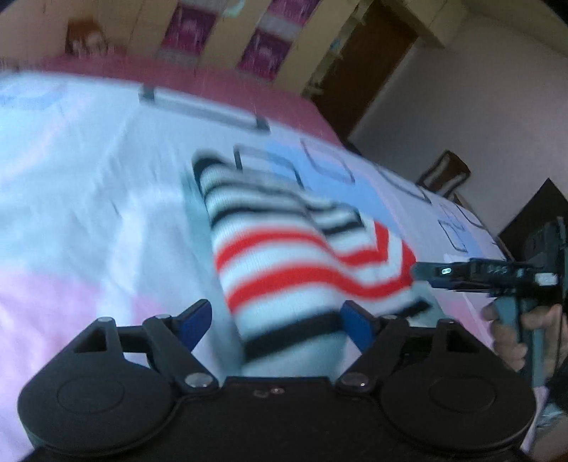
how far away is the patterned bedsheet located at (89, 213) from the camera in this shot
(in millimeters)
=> 173
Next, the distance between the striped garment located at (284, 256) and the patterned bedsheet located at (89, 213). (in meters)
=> 0.159
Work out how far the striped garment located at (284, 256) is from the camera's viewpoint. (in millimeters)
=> 168
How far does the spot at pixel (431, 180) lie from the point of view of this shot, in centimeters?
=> 223.1
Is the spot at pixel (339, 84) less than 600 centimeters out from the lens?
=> Yes.
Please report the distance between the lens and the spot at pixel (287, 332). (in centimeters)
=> 13.6
